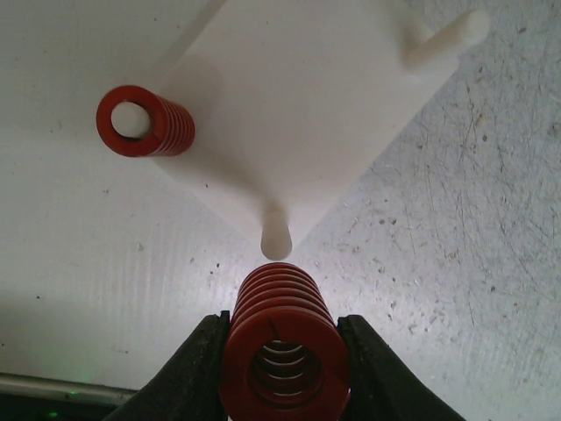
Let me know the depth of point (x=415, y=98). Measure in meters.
That's 0.199 meters.
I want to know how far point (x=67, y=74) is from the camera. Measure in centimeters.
The depth is 19.8 centimeters.
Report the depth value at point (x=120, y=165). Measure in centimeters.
20.8 centimeters.
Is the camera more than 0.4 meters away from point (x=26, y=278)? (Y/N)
N
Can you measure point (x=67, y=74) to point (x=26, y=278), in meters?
I'd say 0.131 meters.
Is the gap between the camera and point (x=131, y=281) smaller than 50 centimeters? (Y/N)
Y
